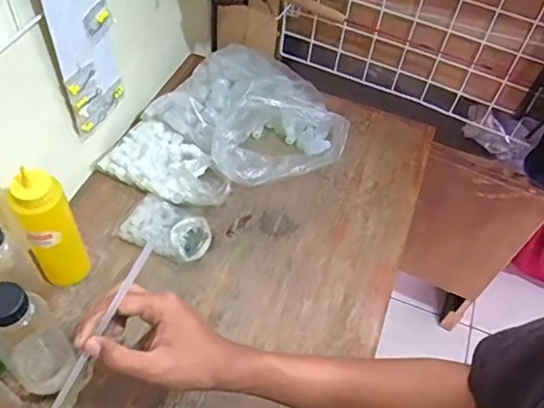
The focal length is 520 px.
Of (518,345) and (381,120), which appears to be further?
(381,120)

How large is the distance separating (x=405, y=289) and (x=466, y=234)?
1.120 feet

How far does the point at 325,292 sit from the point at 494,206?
0.550 meters

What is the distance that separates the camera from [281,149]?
0.887m

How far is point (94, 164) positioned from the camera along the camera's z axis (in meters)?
0.799

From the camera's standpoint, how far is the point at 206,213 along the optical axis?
78.2 cm

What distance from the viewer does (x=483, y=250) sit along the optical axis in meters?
1.203

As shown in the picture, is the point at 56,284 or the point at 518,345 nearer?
the point at 518,345

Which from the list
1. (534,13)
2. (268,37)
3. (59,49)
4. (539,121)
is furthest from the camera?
(268,37)

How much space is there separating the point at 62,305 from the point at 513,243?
93.9cm

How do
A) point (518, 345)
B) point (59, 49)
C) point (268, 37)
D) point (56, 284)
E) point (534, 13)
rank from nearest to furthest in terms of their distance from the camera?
1. point (518, 345)
2. point (59, 49)
3. point (56, 284)
4. point (534, 13)
5. point (268, 37)

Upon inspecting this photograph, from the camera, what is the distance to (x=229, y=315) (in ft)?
2.273

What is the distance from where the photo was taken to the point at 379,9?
34.69 inches

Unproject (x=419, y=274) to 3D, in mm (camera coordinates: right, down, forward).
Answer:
(382, 184, 1345)

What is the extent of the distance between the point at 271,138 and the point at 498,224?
0.559 m

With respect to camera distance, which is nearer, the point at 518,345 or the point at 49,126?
the point at 518,345

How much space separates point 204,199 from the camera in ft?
2.500

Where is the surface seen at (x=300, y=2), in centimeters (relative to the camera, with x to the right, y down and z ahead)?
(5.1, -35.5, 91.4)

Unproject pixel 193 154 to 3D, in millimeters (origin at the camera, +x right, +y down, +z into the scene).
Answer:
(-125, -78, 830)

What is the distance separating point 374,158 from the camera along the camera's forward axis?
0.880m

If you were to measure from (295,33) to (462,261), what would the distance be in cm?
68.1

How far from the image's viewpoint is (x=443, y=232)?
1.215m

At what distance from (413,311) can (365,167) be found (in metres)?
0.767
